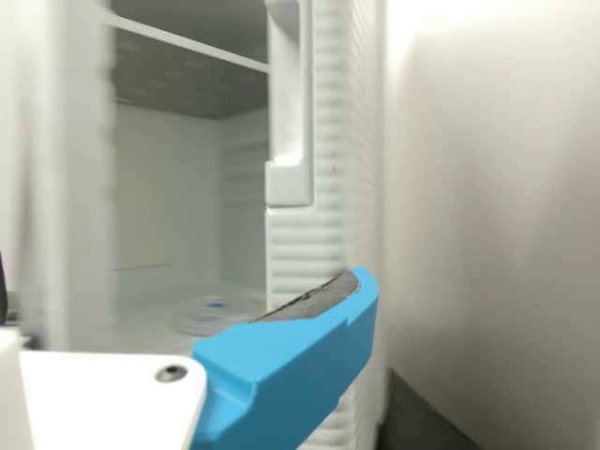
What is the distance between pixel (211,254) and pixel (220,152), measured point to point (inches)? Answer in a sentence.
That's roughly 6.5 inches.

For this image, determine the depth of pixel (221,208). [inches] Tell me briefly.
Approximately 25.9 inches.

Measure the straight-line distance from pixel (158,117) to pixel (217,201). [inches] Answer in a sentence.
I get 6.0 inches.

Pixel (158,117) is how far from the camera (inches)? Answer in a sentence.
It's roughly 23.8 inches from the lens.

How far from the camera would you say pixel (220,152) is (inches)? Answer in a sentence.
I'd estimate 25.6 inches.

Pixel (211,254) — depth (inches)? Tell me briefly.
Maybe 26.0 inches.

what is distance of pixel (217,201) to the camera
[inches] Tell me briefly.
26.1 inches from the camera.

